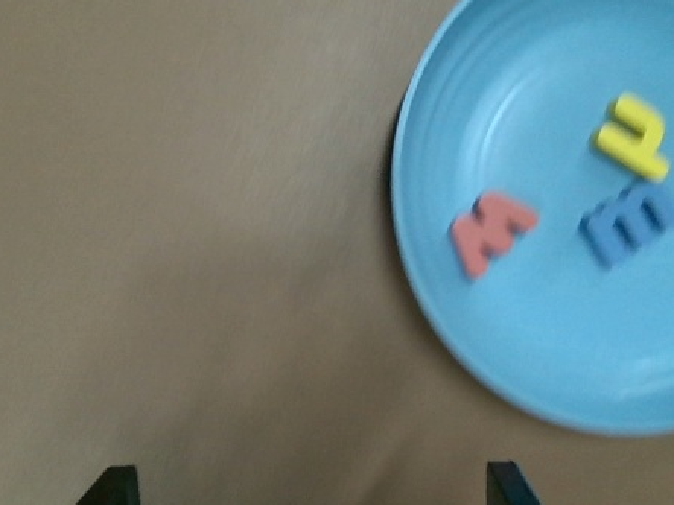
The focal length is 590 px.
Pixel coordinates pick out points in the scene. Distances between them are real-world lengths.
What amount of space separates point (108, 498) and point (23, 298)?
0.136 metres

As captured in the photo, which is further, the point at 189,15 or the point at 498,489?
the point at 189,15

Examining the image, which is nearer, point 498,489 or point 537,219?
point 498,489

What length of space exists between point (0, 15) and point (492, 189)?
208 millimetres

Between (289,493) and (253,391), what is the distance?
0.046m

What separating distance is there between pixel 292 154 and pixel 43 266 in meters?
0.110

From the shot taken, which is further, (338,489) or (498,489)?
(338,489)

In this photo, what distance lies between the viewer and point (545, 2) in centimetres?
23.4

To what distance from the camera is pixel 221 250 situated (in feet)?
0.794

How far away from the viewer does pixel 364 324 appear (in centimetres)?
24.5

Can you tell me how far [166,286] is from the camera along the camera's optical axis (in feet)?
0.792

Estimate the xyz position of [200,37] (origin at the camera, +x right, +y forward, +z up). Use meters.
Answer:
(-0.055, 0.239, 0.087)

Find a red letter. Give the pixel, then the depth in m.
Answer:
(492, 231), 0.236 m

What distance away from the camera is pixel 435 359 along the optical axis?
0.247 meters

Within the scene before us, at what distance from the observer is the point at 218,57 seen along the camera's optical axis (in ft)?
0.786

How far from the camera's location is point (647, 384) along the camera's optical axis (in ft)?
0.786

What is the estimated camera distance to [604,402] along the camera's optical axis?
23.4cm

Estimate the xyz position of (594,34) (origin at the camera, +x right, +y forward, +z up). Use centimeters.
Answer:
(10.7, 24.0, 9.1)
